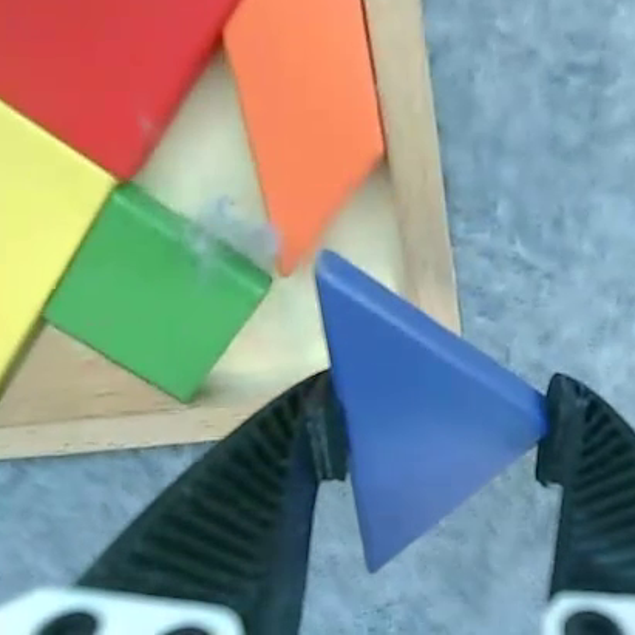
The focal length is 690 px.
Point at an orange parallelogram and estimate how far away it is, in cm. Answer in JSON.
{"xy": [306, 96], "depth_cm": 12.8}
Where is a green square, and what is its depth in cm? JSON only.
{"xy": [156, 295], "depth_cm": 14.4}
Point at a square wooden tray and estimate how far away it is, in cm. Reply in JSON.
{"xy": [405, 125], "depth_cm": 13.1}
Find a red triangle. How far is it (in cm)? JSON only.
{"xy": [95, 2], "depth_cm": 12.3}
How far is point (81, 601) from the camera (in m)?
0.073
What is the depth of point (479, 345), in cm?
15.7
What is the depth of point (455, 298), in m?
0.147
